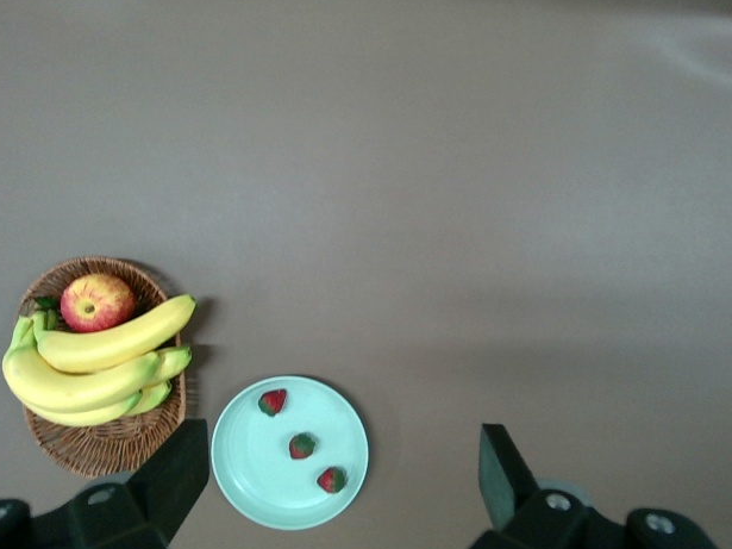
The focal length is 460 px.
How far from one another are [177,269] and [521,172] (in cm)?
45.8

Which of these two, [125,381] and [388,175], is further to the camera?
[388,175]

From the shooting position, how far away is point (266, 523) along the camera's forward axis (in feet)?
1.943

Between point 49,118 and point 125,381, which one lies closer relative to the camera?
point 125,381

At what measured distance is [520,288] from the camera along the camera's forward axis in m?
0.592

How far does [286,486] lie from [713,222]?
0.654 meters

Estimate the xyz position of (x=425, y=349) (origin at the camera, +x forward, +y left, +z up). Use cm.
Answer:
(59.8, -7.7, -9.7)

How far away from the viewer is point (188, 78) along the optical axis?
58.4 centimetres

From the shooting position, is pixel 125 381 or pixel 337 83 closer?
pixel 125 381

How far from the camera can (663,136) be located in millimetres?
578

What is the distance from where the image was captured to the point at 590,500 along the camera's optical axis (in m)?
0.605

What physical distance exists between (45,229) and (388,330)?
0.460 meters

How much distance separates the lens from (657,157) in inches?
22.82

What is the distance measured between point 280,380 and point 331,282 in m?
0.140

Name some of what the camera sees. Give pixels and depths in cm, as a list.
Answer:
- basket (108, 436): 60.0 cm
- apple (99, 303): 52.8 cm
- plate (251, 480): 60.6 cm

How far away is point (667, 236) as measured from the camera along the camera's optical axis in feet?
1.918

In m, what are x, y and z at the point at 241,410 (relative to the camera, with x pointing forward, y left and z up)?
(0.595, 0.161, -0.175)

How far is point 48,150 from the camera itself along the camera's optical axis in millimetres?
591
